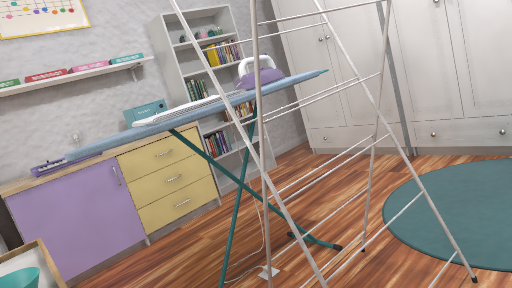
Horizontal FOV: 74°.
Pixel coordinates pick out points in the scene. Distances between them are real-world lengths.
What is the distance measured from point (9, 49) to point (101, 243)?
147.3cm

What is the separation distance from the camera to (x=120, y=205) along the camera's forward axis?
230.9cm

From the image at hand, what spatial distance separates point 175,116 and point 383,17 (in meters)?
1.91

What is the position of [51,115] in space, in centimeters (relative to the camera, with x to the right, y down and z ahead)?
(-149.2, -20.8, 249.4)

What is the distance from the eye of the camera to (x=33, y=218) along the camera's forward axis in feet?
6.59

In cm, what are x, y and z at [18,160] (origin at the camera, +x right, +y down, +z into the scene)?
(-164.6, 11.4, 236.9)

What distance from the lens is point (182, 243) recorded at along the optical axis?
7.617 feet

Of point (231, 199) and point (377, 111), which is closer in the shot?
point (377, 111)

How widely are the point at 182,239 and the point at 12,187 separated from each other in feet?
3.53

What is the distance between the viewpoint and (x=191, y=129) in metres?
2.64

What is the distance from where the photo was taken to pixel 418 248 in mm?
1529

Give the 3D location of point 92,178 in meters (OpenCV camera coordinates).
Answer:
(-1.055, 0.223, 2.205)

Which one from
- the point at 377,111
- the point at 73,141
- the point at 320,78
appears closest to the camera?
the point at 377,111

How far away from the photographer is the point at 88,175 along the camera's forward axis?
2191 mm

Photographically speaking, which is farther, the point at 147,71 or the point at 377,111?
the point at 147,71

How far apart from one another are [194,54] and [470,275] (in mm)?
2705

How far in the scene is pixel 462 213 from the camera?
169.1cm

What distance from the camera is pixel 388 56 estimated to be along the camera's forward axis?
2.50m

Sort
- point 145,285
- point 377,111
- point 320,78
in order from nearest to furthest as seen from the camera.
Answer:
point 377,111 → point 145,285 → point 320,78

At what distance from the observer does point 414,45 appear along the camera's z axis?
2.33m

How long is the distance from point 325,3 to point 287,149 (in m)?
1.69

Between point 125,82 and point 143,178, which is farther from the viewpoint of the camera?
point 125,82

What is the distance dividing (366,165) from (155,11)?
2.22 m
